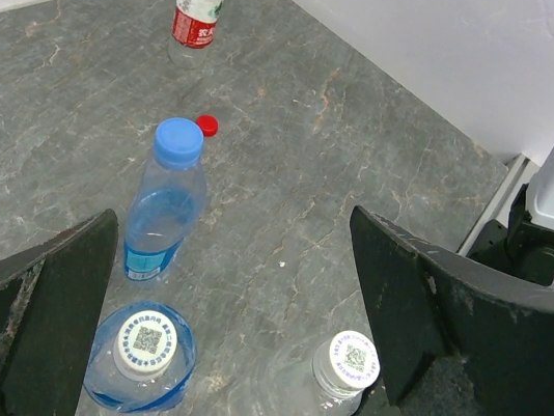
<question>If an editor dragged the two together until they overlapped, respecting occlusion by depth, which of the red cap near (210, 122) or the white cap near (145, 343) would get covered?
A. the white cap
B. the red cap</question>
<answer>B</answer>
<question>Within the frame, could more equal-width items be lined up side by side to the left of the blue-capped bottle near (171, 198) than to its right?
A. no
B. yes</question>
<answer>A</answer>
